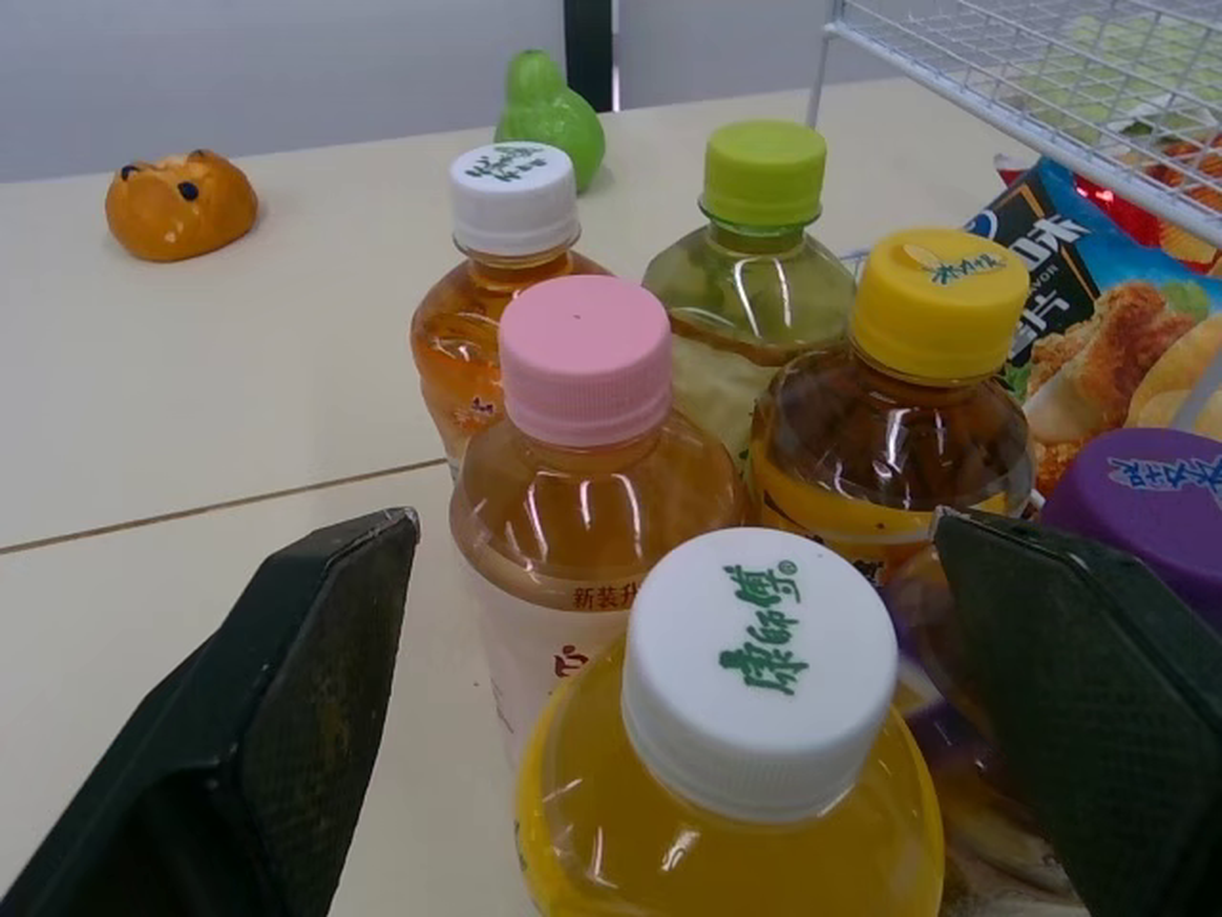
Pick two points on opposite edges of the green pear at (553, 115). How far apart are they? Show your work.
Real size ~ 7.3 cm
Opposite edges: (507, 88), (604, 146)
Size in pixels = sqrt((604 - 507)**2 + (146 - 88)**2) = 113 px
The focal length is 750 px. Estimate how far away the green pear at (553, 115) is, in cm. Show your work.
Distance = focal length * real size / size in pixels = 750 * 7.3 / 113 = 48.5 cm
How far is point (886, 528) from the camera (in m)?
0.148
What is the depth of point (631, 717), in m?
0.081
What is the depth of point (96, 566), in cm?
28.8
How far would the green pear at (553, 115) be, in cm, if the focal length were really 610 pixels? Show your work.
Distance = focal length * real size / size in pixels = 610 * 7.3 / 113 = 39.4 cm
